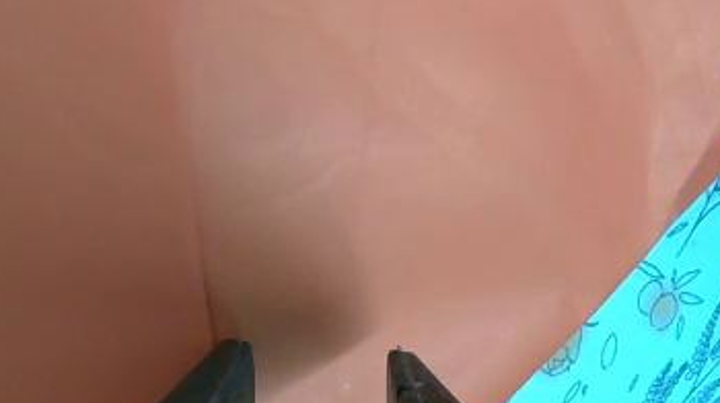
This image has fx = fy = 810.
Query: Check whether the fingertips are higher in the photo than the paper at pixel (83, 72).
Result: no
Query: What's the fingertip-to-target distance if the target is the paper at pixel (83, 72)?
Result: 6.5 centimetres
